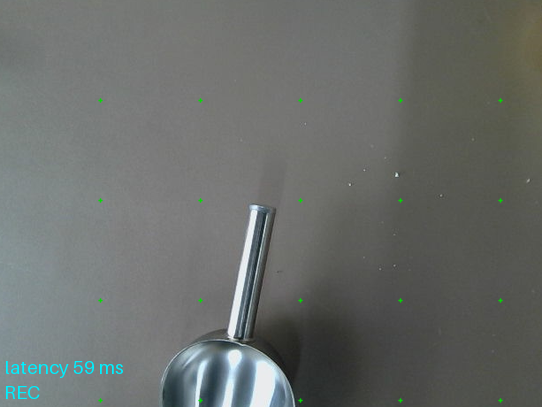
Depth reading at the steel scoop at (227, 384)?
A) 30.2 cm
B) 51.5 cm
A
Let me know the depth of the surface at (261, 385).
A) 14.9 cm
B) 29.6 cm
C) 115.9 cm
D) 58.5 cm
B
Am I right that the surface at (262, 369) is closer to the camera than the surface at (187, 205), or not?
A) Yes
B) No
A
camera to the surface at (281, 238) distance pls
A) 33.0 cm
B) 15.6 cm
A
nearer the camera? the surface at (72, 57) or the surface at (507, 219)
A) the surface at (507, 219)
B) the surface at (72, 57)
A
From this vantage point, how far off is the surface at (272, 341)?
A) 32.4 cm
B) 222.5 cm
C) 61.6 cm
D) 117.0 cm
A
